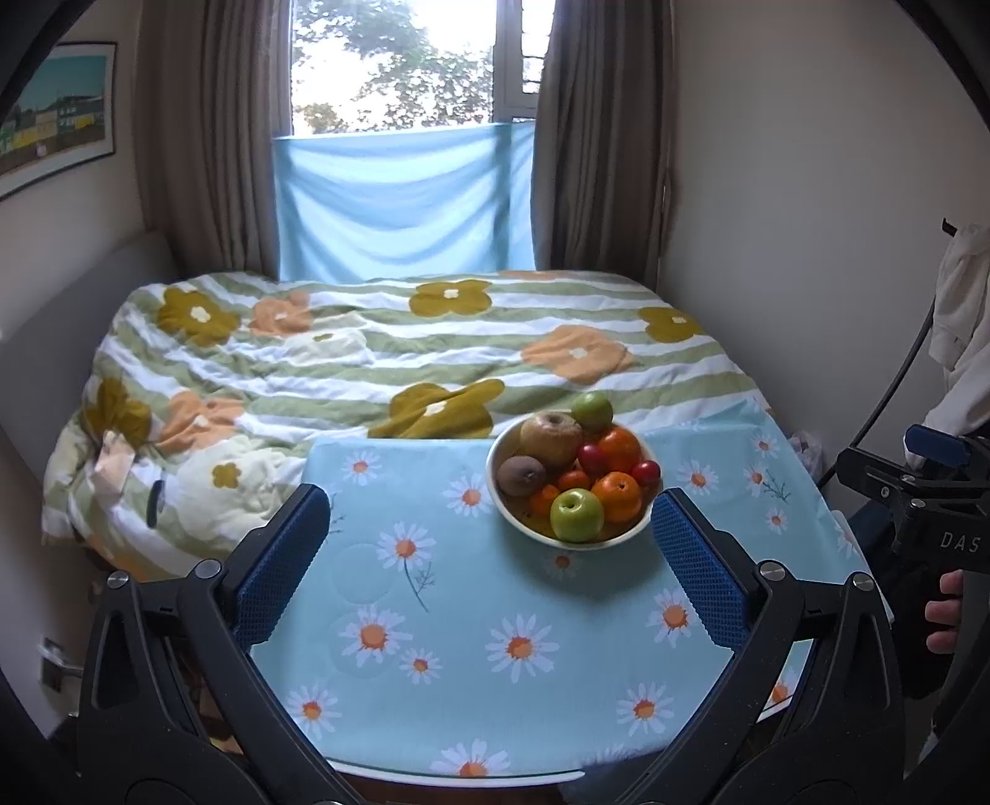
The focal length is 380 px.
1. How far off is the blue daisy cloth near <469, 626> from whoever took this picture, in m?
0.295 m
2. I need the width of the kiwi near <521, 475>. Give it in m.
0.052 m
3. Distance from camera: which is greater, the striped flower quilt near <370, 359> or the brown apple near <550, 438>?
The striped flower quilt
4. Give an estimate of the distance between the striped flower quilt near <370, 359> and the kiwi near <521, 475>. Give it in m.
0.700 m
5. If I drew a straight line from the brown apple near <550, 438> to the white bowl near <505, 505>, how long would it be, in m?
0.087 m
